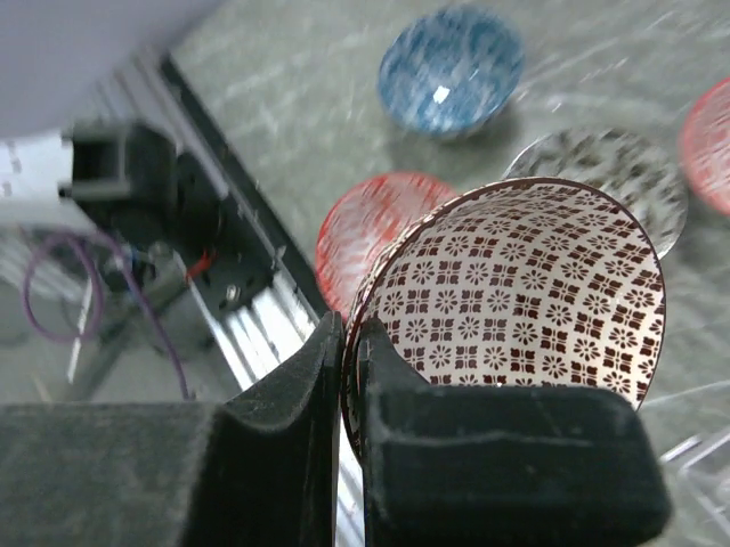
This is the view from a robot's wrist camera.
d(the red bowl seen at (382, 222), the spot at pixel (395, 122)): 126 millimeters
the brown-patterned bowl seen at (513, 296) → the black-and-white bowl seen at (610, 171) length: 204 millimeters
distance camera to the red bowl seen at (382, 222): 364 millimeters
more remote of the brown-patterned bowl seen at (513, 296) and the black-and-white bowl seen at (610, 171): the black-and-white bowl
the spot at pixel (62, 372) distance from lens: 493 millimeters
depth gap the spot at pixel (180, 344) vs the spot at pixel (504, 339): 249 millimeters
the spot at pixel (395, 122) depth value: 434 millimeters
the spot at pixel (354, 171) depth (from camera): 435 millimeters
